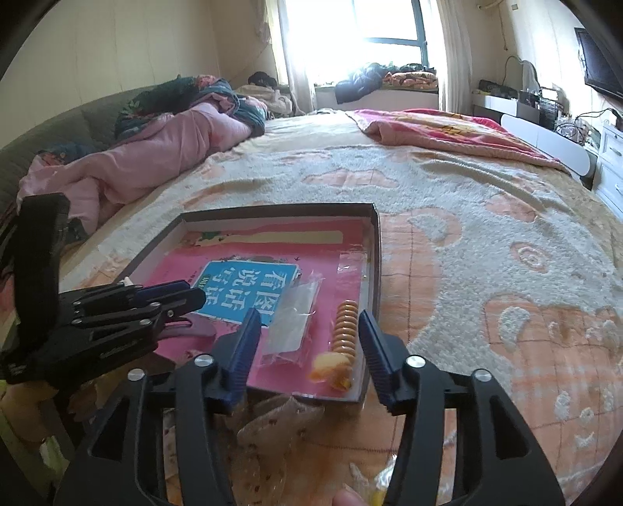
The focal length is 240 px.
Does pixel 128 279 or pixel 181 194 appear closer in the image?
pixel 128 279

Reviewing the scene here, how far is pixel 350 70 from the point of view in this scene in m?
2.095

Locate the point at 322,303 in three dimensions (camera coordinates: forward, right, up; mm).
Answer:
(214, 13, -43)

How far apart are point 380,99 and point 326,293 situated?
2664 mm

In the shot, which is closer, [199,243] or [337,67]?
[199,243]

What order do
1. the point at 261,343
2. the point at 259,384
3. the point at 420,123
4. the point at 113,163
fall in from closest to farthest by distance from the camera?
the point at 259,384 → the point at 261,343 → the point at 113,163 → the point at 420,123

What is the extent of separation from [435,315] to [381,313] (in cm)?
5.0

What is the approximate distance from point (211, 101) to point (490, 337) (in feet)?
3.962

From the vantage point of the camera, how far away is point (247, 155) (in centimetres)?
68.9

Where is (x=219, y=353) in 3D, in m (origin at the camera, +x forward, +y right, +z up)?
(0.081, -0.034, -0.037)

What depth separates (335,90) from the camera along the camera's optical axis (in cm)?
215.8

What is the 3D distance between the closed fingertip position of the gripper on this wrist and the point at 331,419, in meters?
0.073

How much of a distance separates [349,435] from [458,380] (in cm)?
9.5

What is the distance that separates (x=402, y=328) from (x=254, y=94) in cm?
236.3

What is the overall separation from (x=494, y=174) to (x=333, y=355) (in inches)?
20.47

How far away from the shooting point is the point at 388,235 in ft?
0.942

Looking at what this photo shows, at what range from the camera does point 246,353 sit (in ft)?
0.291

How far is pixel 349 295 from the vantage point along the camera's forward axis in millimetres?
217

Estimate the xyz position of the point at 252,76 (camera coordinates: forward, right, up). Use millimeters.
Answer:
(2022, -617, 1966)

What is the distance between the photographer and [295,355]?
155 millimetres

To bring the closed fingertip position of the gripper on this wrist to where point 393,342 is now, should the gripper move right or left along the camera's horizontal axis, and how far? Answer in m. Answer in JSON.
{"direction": "right", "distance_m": 0.034}

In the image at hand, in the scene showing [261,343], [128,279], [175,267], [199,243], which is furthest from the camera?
[199,243]

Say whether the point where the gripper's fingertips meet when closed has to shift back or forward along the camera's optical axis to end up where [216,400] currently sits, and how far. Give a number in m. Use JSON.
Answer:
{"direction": "back", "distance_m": 0.070}

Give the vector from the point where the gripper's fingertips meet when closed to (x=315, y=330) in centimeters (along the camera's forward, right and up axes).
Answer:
(6.2, 0.4, -2.5)

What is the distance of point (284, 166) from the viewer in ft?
1.800

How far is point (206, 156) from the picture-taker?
77.6cm

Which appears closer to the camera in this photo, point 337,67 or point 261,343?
point 261,343
